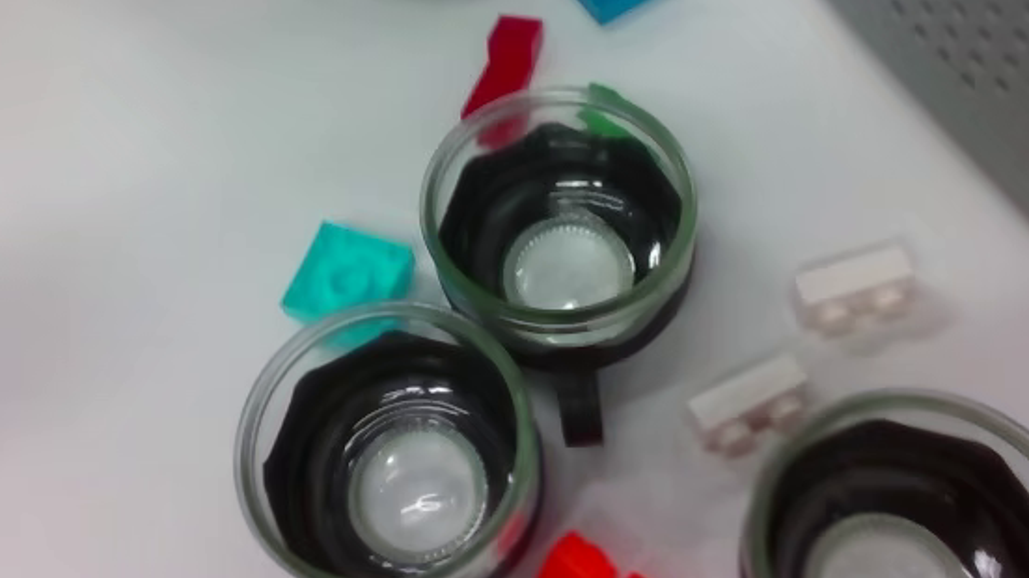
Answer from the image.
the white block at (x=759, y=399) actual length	3.2 centimeters
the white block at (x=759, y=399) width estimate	1.6 centimeters
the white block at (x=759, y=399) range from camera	30.7 centimeters
